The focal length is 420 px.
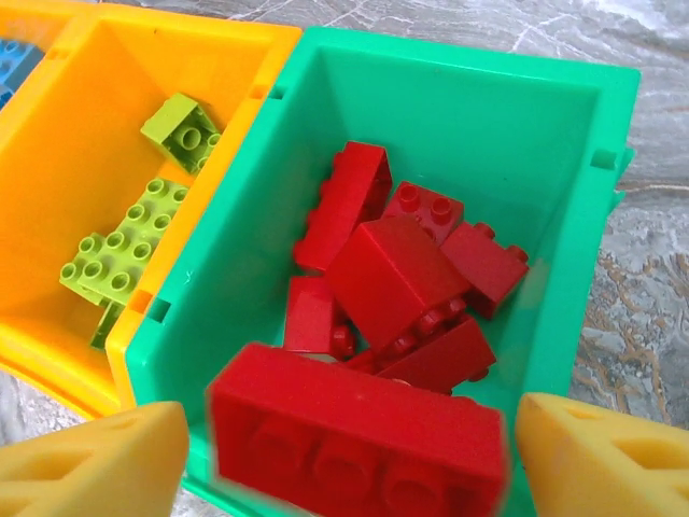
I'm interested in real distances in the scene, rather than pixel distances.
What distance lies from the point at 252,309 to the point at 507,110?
0.404 feet

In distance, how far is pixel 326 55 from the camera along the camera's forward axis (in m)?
0.164

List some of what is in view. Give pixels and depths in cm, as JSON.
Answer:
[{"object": "green rectangular plastic bin", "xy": [451, 66], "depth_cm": 14.5}, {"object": "orange plastic bin", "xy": [108, 77], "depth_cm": 21.3}, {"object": "long red studded plastic brick", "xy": [356, 420], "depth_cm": 7.8}]

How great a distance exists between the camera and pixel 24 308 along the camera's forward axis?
8.20 inches

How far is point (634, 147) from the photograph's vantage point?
0.201 m

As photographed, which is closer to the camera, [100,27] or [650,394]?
[650,394]

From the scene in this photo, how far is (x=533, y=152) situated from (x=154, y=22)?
17.7cm

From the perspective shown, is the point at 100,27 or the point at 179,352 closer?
the point at 179,352

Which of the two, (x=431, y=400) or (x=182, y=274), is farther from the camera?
(x=182, y=274)

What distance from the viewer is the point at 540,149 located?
15.1cm

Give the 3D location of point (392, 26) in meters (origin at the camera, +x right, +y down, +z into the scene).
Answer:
(0.030, -0.148, 0.266)

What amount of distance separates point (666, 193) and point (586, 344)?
8.1cm

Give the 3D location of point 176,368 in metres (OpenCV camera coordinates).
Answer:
(-0.057, 0.037, 0.140)

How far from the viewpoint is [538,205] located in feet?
0.569

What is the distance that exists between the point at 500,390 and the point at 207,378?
0.345ft

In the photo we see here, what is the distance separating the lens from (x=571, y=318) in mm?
107

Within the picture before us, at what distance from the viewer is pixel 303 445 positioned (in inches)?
3.16

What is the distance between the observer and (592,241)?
0.370ft
